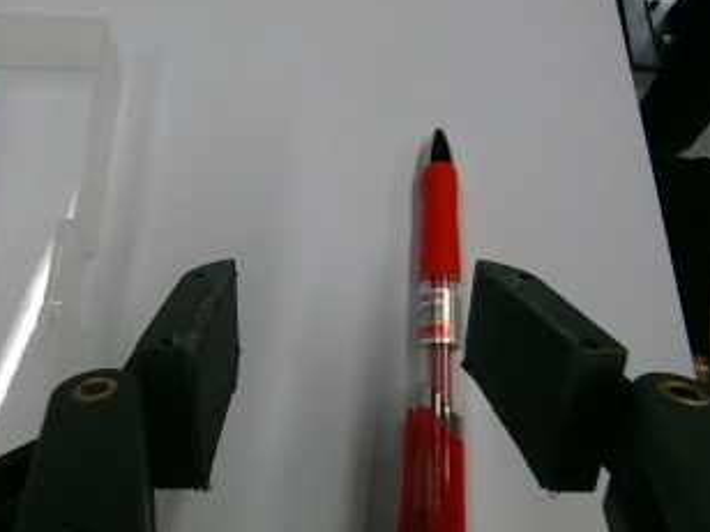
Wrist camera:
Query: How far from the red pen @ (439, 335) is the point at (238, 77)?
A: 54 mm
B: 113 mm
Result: B: 113 mm
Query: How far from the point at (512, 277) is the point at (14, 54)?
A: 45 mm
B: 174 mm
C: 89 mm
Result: B: 174 mm
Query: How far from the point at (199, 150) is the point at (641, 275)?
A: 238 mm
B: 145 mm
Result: B: 145 mm
